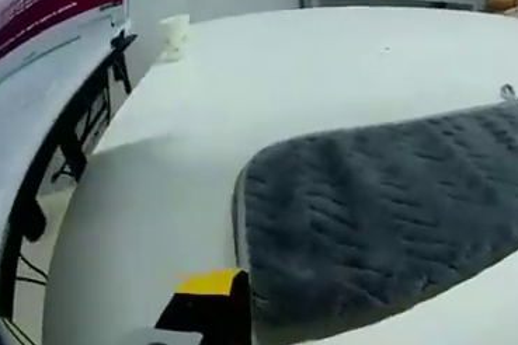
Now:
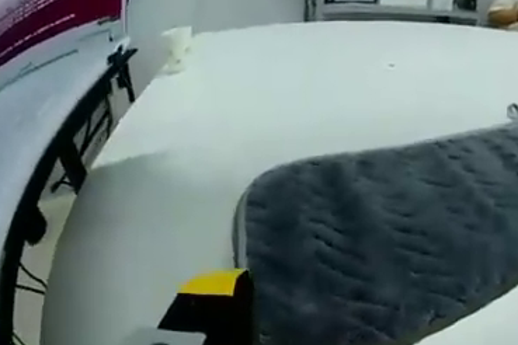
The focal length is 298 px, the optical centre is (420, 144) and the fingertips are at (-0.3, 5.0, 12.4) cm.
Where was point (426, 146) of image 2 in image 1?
[418, 123]
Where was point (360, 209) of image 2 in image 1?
[354, 182]
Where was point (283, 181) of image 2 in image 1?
[281, 156]
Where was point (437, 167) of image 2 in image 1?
[430, 142]
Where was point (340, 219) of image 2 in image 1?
[337, 191]
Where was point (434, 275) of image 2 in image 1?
[426, 243]
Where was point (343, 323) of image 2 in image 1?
[337, 287]
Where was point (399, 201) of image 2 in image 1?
[393, 174]
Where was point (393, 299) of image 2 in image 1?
[387, 266]
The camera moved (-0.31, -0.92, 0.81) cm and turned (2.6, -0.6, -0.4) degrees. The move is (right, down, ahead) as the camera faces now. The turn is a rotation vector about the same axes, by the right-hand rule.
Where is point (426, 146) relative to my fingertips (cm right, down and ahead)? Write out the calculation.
Match in image 1: (418, 123)
Lens distortion: small
Corrected for the turn = (418, 123) rotated by (-2.6, 0.6, 0.4) degrees = (421, 137)
Shift in y = 137 − 146 = -9 px, too small to triangulate
Estimated depth ≈ 29.8 cm
Right of the camera = (x − centre x) × depth / focal length = (426 − 420) × 29.8 / 298 = 0.6 cm
Down from the camera = (y − centre y) × depth / focal length = (146 − 144) × 29.8 / 298 = 0.2 cm
From the fingertips = (right, down, depth) − fingertips = (0.6, 0.2, 29.8) − (-0.3, 5.0, 12.4) = (0.9, -4.8, 17.4) cm
Between the fingers? no
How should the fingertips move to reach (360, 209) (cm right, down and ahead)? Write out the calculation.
Match in image 1: (354, 182)
Lens distortion: too large to triangulate
Estimated depth ≈ 20.6 cm
Right of the camera ≈ -4.3 cm
Down from the camera ≈ 4.7 cm
From the fingertips = (right, down, depth) − fingertips = (-4.3, 4.7, 20.6) − (-0.3, 5.0, 12.4) = (-4.0, -0.3, 8.2) cm
Between the fingers? no
